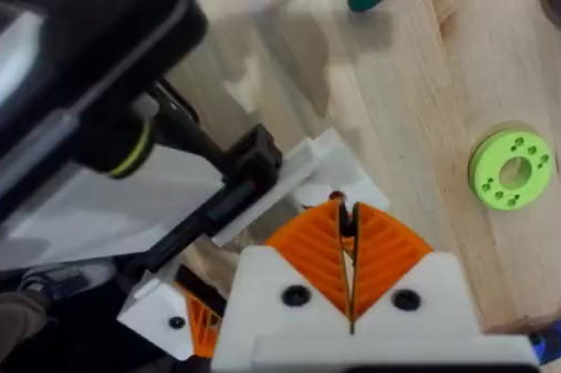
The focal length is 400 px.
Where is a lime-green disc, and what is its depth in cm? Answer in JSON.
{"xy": [510, 170], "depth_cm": 44.1}
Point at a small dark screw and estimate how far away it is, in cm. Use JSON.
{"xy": [405, 296], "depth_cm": 10.7}
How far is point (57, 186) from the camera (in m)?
0.143
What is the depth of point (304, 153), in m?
0.224
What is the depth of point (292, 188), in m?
0.219
